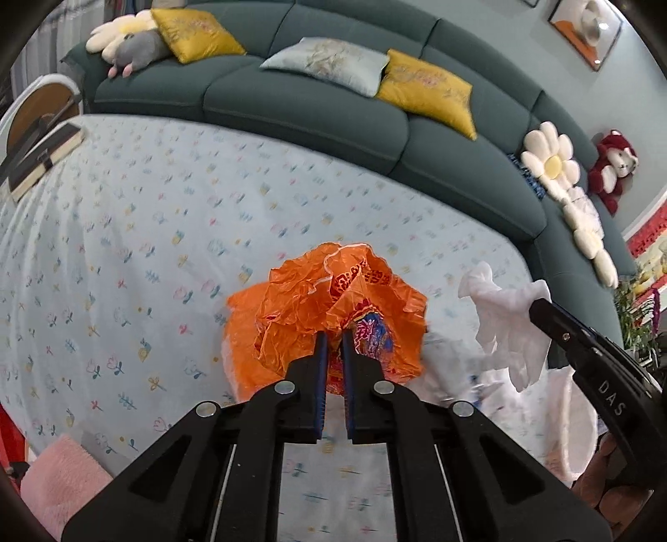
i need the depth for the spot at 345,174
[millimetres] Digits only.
406
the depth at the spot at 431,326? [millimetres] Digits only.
299
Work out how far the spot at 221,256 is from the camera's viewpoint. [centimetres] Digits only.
26.6
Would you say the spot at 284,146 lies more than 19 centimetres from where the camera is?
yes
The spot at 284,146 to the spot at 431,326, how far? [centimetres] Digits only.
36.6
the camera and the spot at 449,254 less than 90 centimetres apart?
yes
